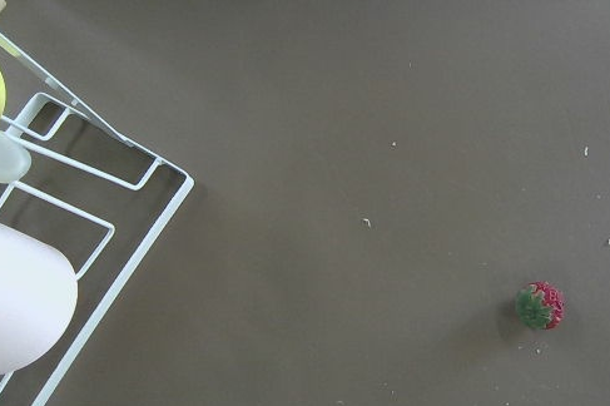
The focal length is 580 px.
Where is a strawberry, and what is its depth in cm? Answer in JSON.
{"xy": [540, 302], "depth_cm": 38.3}
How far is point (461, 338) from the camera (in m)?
0.402
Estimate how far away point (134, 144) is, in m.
0.415
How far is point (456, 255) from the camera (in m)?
0.418
